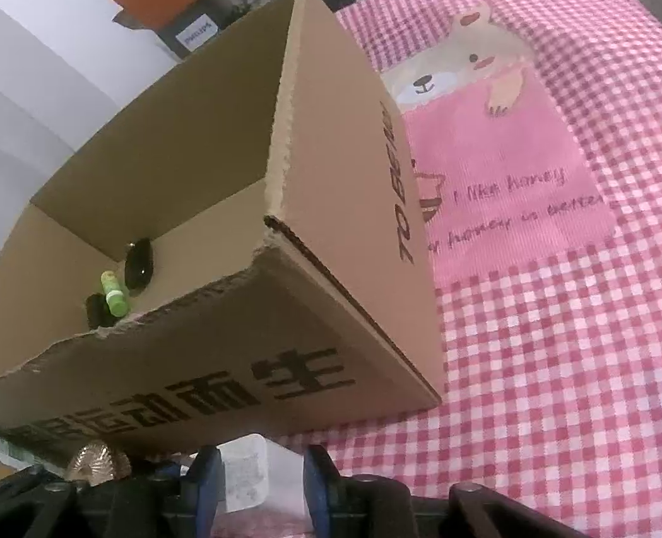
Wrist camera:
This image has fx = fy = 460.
Please tell me the depth of the point at <577, 309> as seen from the camera.
=> around 17.3 cm
Please tell me the depth of the point at <531, 333> as seen from the camera.
=> around 17.8 cm
Please tell me the depth of the point at <423, 251> as seen from the camera.
=> around 21.9 cm
Please tell me the depth of the point at <291, 363> as seen from the camera.
=> around 15.1 cm
Please tell me the depth of the point at <125, 113> as seen from the camera.
=> around 29.6 cm
